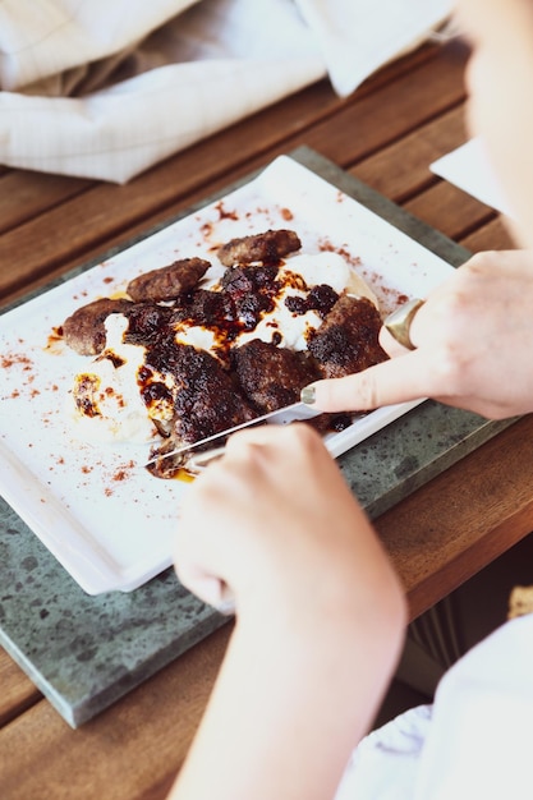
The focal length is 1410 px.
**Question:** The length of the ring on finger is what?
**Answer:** 2.4 cm end to end.

